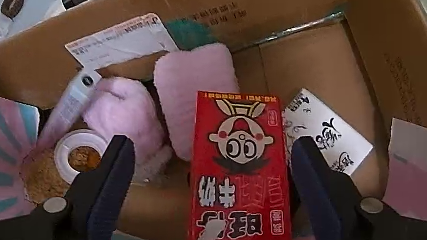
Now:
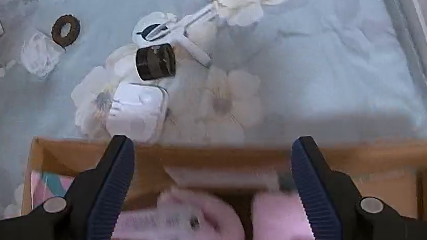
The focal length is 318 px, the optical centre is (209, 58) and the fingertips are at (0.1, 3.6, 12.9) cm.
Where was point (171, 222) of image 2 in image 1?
[86, 111]
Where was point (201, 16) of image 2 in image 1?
out of view
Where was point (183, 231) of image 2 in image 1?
[95, 116]
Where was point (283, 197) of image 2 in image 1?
[183, 54]
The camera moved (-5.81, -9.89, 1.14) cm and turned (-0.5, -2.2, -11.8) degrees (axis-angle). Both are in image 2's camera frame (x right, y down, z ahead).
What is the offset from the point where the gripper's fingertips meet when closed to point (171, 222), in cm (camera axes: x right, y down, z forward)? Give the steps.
Same point in image 1: (86, 111)
Lens distortion: too large to triangulate
Estimated depth ≈ 21.1 cm
Right of the camera ≈ -2.8 cm
Down from the camera ≈ 12.1 cm
From the fingertips = (right, down, depth) − fingertips = (-2.8, 12.1, 21.1) − (0.1, 3.6, 12.9) = (-2.9, 8.5, 8.2) cm
Would closing now pinch that exact spot? no
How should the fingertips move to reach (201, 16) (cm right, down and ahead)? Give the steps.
Same point in image 1: out of view, so can't triangulate
Estimated depth ≈ 33.6 cm
Right of the camera = (x − centre x) × depth / focal length = (201 − 209) × 33.6 / 318 = -0.8 cm
Down from the camera = (y − centre y) × depth / focal length = (16 − 58) × 33.6 / 318 = -4.4 cm
From the fingertips = (right, down, depth) − fingertips = (-0.8, -4.4, 33.6) − (0.1, 3.6, 12.9) = (-0.9, -8.0, 20.7) cm
Would closing now pinch that exact spot? no
